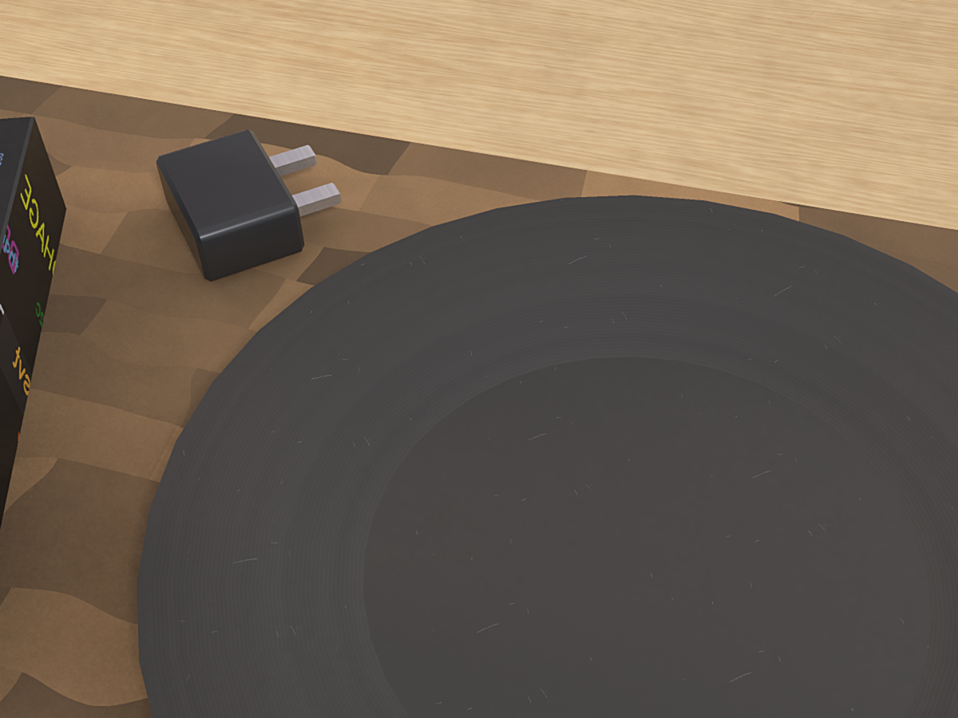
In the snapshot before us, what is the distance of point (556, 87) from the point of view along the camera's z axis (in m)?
1.482

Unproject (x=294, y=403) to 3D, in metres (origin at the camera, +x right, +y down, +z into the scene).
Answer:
(-0.050, 0.012, 0.340)

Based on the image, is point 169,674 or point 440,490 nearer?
point 169,674

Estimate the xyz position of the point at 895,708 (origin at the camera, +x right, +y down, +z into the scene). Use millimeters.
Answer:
(95, 80, 288)

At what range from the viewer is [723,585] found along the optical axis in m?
0.311

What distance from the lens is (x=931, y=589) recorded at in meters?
0.309

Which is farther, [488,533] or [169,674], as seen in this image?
[488,533]

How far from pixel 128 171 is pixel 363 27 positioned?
3.927 ft

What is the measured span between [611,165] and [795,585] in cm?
110.7

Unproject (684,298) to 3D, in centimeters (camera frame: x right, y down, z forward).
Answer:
(6.0, -1.8, 37.0)

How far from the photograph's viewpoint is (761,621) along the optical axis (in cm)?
30.4

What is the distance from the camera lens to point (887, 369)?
0.348m

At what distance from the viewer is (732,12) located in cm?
158.0

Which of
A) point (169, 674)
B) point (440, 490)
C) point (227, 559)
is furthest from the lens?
point (440, 490)

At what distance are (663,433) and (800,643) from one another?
0.070 metres

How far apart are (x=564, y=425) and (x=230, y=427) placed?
90 mm

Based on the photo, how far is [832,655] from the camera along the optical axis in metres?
0.297

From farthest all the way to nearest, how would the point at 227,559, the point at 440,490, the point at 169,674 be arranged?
the point at 440,490 > the point at 227,559 > the point at 169,674

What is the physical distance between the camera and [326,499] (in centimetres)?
32.6

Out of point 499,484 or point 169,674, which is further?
point 499,484

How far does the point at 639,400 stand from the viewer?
0.352 meters

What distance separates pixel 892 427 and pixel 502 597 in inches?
4.60

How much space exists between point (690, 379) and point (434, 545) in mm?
90
